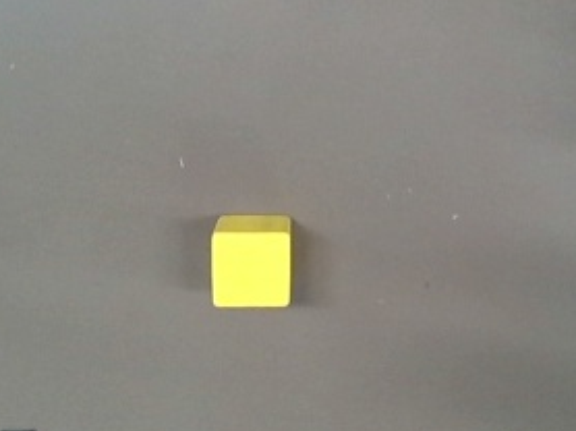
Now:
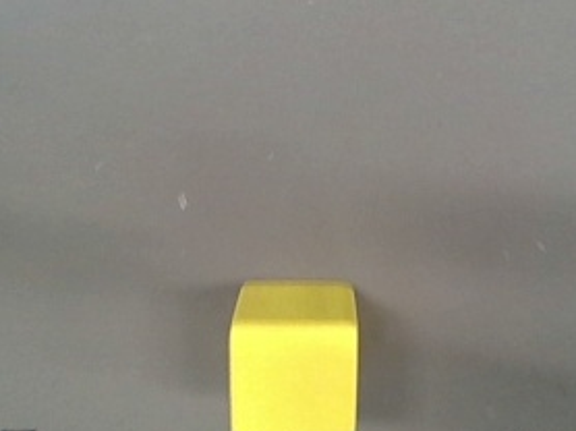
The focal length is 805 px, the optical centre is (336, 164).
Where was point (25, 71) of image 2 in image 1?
[84, 81]
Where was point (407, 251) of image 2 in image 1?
[324, 194]
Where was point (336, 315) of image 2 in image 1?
[278, 229]
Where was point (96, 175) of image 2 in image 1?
[127, 146]
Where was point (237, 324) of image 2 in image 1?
[216, 233]
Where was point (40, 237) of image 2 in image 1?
[91, 187]
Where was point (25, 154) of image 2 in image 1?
[83, 133]
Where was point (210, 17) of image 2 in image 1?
[200, 47]
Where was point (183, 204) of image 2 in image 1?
[182, 164]
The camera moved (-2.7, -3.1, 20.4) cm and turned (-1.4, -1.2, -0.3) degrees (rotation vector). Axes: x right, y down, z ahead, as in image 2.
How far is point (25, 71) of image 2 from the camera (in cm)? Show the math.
In image 1: (84, 81)
Lens distortion: small
With the camera's turn undone = (84, 81) rotated by (1.4, 1.2, 0.3) degrees = (102, 60)
Disparity in x = 102 - 25 = 77 px
Pixels from centre = 102 - 336 = -234 px
Depth = (focal length * move right - pixels from centre * move ahead) / disparity = (805 * (-2.7) - (-234) * 20.4) / 77 = (-2173.5 - (-4773.6)) / 77 = 2600.1 / 77 = 33.8 cm
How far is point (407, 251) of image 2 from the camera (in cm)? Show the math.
In image 1: (324, 194)
Lens distortion: small
With the camera's turn undone = (324, 194) rotated by (1.4, 1.2, 0.3) degrees = (341, 174)
Disparity in y = 174 - 251 = -77 px
Pixels from centre = 174 - 164 = 10 px
Depth = (focal length * move down - pixels from centre * move ahead) / disparity = (805 * (-3.1) - 10 * 20.4) / (-77) = (-2495.5 - 204) / (-77) = -2699.5 / (-77) = 35.1 cm
